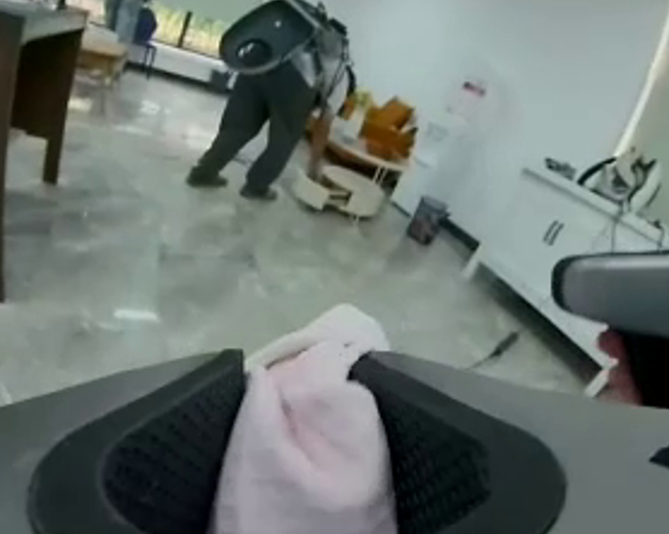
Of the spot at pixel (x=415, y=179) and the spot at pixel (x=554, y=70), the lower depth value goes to the spot at pixel (x=554, y=70).
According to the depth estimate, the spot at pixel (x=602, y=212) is 1.6 m from the camera.
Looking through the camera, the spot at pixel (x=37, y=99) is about 1.1 m away.
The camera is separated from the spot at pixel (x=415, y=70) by 3.3 m.
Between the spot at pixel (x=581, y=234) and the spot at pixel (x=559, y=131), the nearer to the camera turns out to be the spot at pixel (x=581, y=234).
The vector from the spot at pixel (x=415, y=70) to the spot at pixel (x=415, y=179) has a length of 1.3 m.
